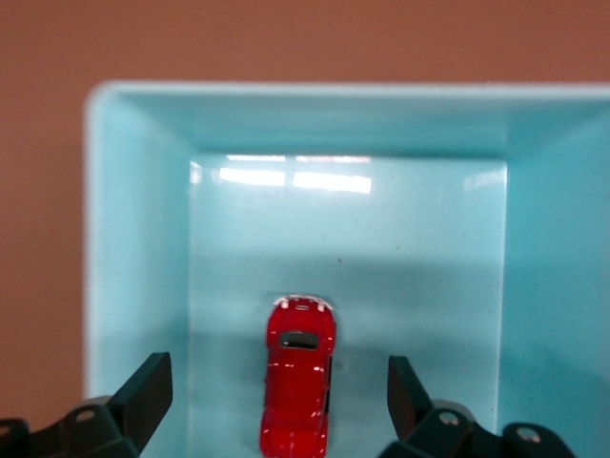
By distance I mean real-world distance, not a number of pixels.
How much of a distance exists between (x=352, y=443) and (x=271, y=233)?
0.529ft

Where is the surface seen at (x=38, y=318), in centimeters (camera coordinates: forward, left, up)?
(26.8, 19.7, -6.4)

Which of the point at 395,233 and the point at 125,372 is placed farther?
the point at 395,233

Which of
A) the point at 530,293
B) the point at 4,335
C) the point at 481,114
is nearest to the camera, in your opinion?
the point at 481,114

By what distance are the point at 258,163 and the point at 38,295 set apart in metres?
0.188

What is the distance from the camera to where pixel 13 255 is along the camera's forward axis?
0.875 ft

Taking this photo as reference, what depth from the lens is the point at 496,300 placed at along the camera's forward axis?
256 millimetres

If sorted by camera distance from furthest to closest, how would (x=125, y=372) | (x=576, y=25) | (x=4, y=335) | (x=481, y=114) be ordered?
(x=4, y=335), (x=576, y=25), (x=125, y=372), (x=481, y=114)

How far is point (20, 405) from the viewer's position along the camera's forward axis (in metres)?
0.270

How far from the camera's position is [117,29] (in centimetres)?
25.9

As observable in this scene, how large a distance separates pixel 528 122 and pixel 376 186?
10.1 centimetres

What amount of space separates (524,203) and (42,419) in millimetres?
370

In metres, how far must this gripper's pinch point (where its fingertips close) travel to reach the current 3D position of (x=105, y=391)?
0.089

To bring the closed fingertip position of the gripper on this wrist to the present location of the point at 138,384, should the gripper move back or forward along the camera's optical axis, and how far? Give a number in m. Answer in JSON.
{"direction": "back", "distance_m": 0.040}

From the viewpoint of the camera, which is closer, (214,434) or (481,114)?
(481,114)

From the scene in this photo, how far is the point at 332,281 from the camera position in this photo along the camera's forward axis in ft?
0.853

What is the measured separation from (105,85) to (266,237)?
0.158m

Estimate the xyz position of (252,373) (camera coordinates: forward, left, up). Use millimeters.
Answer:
(265, 40, -103)

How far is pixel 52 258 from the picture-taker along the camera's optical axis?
0.266 meters

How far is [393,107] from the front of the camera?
0.166m

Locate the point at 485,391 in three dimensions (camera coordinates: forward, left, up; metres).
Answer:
(0.258, -0.126, -0.114)

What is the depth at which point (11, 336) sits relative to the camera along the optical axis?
0.269 metres

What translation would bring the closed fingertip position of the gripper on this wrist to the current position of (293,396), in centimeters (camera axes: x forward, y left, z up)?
(6.4, -0.2, -4.3)

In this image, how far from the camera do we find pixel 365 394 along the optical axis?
10.30 inches

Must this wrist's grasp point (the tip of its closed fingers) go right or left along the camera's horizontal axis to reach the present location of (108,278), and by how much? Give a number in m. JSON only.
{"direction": "left", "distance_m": 0.084}

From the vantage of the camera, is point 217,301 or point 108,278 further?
point 217,301

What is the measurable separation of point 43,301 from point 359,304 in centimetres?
23.0
